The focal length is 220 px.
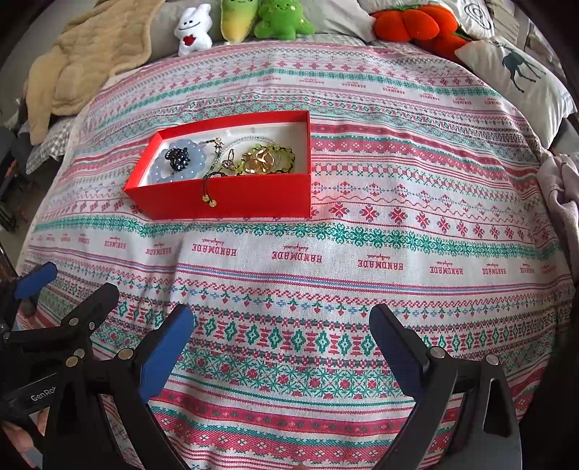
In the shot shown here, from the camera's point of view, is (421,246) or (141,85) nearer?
(421,246)

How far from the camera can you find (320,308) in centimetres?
16.9

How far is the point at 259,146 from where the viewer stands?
0.663 ft

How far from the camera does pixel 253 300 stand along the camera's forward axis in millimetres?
178

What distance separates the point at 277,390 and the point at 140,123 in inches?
16.82

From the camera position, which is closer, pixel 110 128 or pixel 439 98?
pixel 439 98

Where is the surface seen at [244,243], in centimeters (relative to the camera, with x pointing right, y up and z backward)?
(-3.4, 0.1, -19.2)

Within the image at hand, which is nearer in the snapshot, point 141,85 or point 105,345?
point 105,345

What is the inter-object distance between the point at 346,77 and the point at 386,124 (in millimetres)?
145

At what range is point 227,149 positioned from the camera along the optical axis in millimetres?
208

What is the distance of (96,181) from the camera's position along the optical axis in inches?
9.68

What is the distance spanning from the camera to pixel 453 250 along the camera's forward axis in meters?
0.174

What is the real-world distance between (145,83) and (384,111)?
53.2 centimetres

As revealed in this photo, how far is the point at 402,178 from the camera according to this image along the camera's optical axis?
20.7cm

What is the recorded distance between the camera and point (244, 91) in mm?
294

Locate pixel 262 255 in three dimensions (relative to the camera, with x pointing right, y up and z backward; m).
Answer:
(-0.017, -0.009, -0.188)

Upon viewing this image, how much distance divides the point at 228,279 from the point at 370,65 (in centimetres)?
43.6
